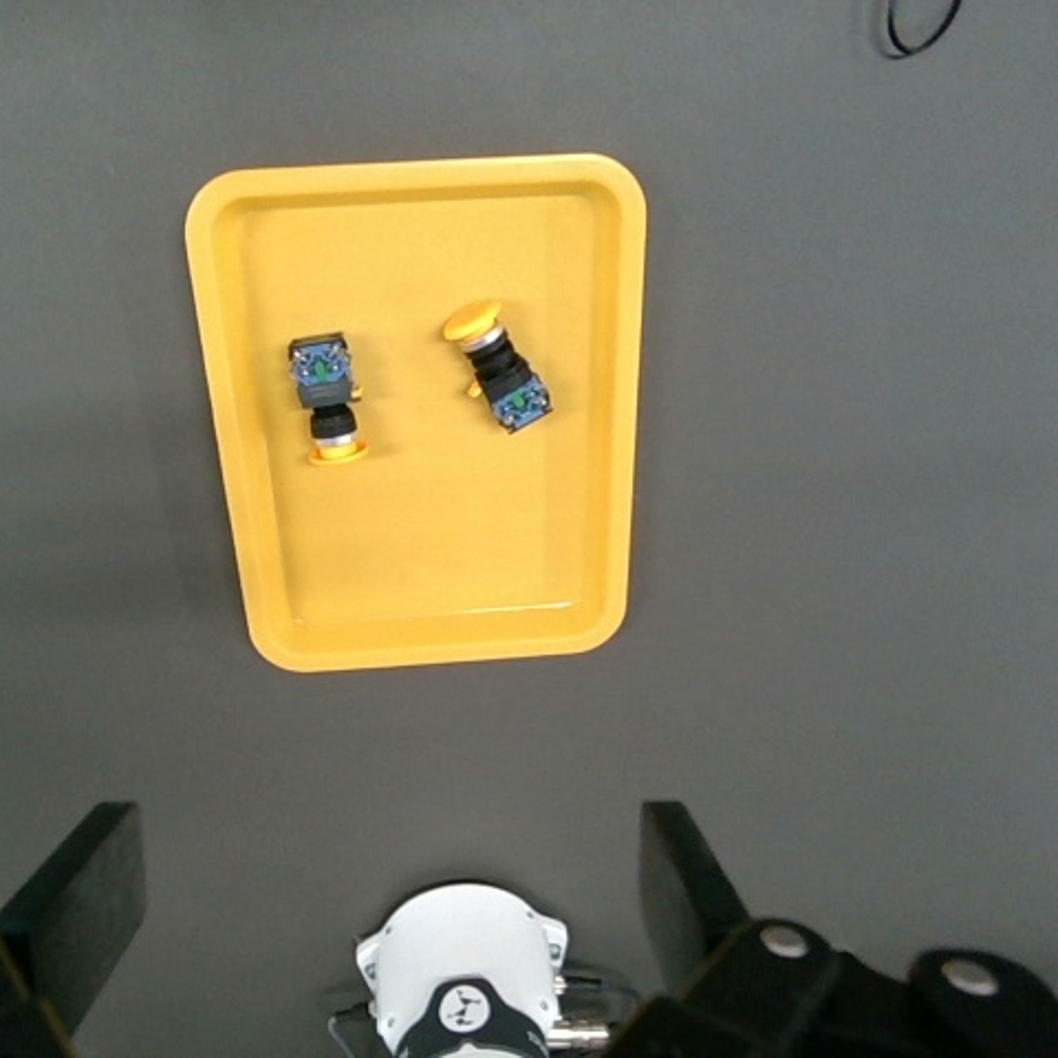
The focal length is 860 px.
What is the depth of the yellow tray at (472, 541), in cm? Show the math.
Actual size ≈ 33.1 cm
Opposite edges: (412, 164), (437, 661)
Size in pixels = √((437 - 412)² + (661 - 164)²) = 498 px
Depth = focal length · actual size / size in pixels = 860 · 33.1 / 498 = 57.2 cm
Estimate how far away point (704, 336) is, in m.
0.551
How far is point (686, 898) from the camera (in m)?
0.118
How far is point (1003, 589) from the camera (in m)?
0.641
